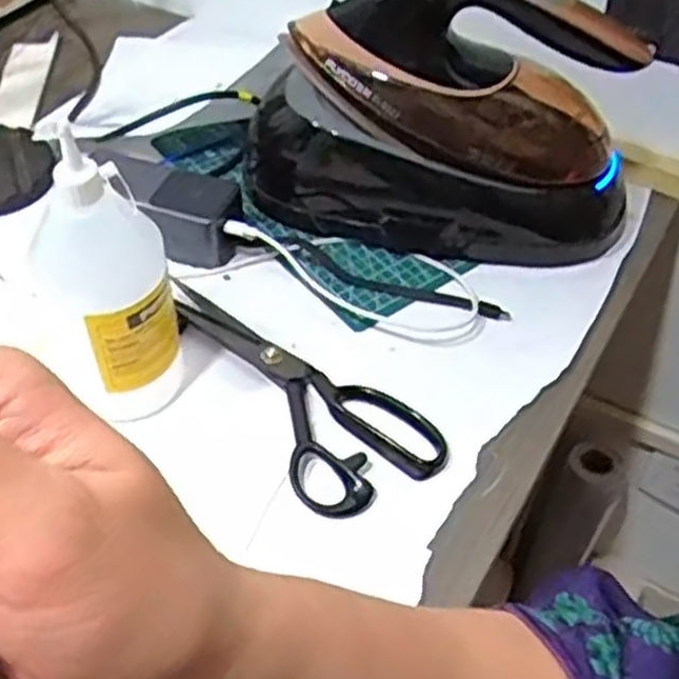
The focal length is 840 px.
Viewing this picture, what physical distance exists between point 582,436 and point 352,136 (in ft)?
1.888

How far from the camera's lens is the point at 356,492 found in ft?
1.701

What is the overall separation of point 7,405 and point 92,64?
2.578 feet

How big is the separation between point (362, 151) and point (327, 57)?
0.075m

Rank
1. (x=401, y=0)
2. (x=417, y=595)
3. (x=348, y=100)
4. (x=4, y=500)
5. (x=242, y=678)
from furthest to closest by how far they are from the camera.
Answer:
1. (x=348, y=100)
2. (x=401, y=0)
3. (x=417, y=595)
4. (x=242, y=678)
5. (x=4, y=500)

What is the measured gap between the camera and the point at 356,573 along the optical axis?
0.495 meters

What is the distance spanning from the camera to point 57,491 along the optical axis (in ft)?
0.523

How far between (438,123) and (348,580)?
34.5 centimetres

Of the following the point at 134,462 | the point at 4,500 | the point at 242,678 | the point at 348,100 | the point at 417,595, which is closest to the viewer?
the point at 4,500

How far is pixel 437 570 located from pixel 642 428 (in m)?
0.622

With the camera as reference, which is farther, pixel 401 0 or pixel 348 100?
pixel 348 100

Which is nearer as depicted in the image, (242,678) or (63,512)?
(63,512)

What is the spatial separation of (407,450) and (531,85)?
13.77 inches

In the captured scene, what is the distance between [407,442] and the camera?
54.5cm

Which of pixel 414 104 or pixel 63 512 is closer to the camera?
pixel 63 512

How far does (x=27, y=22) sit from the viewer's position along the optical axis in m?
0.902

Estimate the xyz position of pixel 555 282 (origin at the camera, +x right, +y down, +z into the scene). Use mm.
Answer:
(177, -47, 694)

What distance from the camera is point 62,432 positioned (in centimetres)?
17.6

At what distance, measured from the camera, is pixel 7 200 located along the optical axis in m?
0.696

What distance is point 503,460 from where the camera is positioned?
1.776ft

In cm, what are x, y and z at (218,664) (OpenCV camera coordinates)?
(-2.8, 7.5, 19.3)

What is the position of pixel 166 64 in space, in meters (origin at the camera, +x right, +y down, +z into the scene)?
(-0.175, -0.279, 0.861)

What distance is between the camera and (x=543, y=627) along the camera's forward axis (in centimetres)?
31.1
